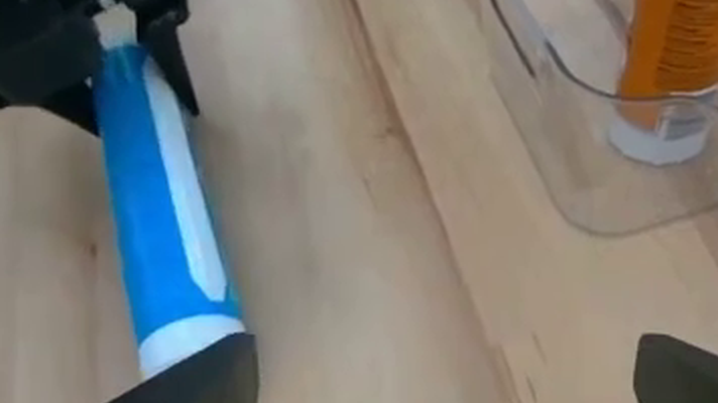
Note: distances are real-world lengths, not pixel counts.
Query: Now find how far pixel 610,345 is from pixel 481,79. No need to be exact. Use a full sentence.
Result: Taking depth into account, pixel 481,79 and pixel 610,345 are 0.18 metres apart.
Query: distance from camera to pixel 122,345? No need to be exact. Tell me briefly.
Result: The scene depth at pixel 122,345 is 0.33 metres.
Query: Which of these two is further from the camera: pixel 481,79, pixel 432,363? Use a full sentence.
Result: Between pixel 481,79 and pixel 432,363, the greater distance from the camera belongs to pixel 481,79.
